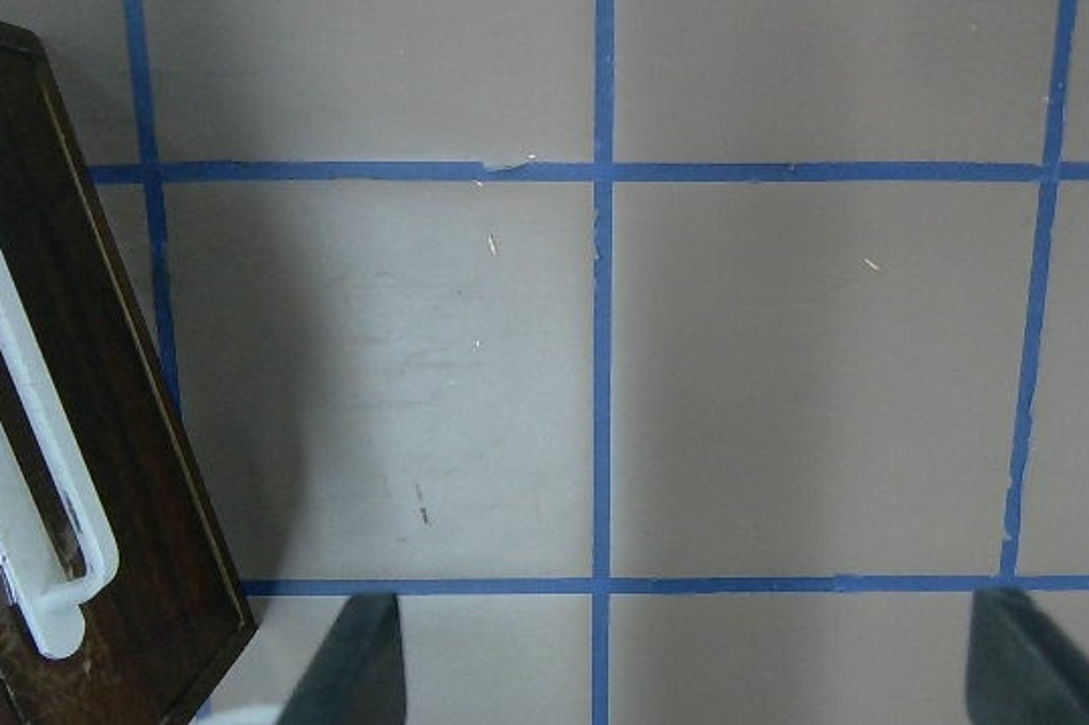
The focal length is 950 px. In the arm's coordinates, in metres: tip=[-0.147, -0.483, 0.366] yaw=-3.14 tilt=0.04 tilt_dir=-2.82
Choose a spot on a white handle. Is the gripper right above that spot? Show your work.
White handle: pixel (49, 598)
Spot straight below the gripper: (630, 325)
Offset right in the picture ≈ -0.234 m
Offset up in the picture ≈ -0.082 m
Picture right, in the arm's axes = (cos(yaw), sin(yaw)) = (cos(-3.14), sin(-3.14)) = (-1.000, -0.002)
Picture up, in the arm's axes = (-sin(yaw), cos(yaw)) = (0.002, -1.000)
Move = offset right × picture right + offset up × picture up = -0.234 × (-1.000, -0.002) + (-0.082) × (0.002, -1.000) = (0.234, 0.082) m
Target = tip + move = (-0.147, -0.483) + (0.234, 0.082) = (0.087, -0.401) m
Distance to move = √(0.234² + 0.082²) = 0.248 m
Lined up (within 0.02 m)? 0.248 ≥ 0.02, so no
